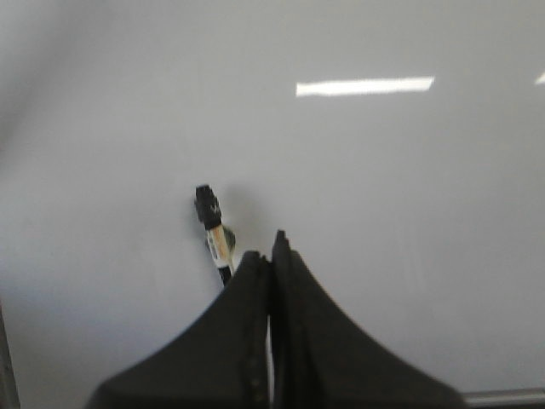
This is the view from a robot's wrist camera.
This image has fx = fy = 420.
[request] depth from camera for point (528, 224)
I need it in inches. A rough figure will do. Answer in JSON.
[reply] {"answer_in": 16}
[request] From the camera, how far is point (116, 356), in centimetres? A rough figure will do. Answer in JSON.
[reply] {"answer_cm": 43}
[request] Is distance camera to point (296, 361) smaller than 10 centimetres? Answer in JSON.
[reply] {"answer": true}
